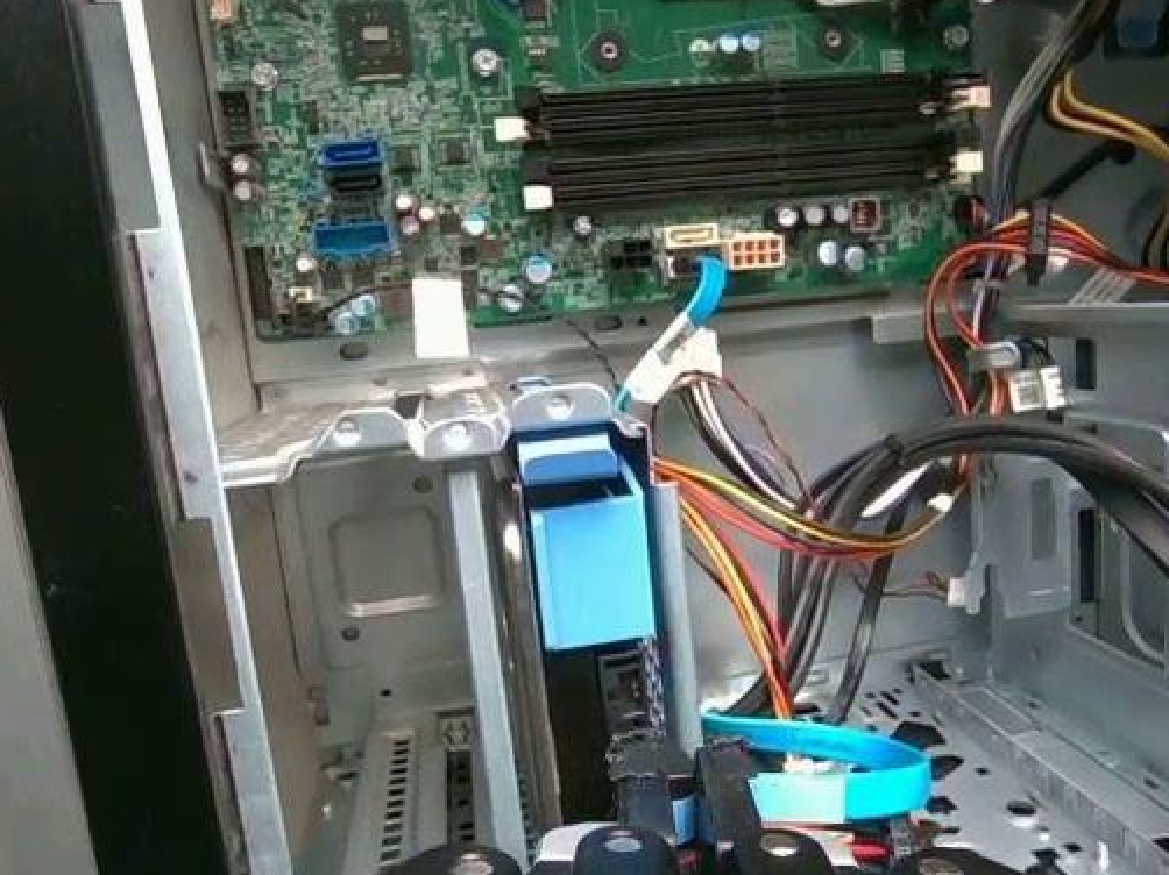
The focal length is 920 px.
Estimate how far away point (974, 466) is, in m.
0.289
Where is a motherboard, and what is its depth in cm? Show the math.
Location: (546, 94)
Edges: (216, 110), (969, 64)
Apparent size = √((969 − 216)² + (110 − 64)²) = 754 px
True size ≈ 24.4 cm
Distance from the camera = focal length × true size / apparent size = 920 × 24.4 / 754 = 29.8 cm
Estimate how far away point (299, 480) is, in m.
0.308
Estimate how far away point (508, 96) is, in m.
0.289
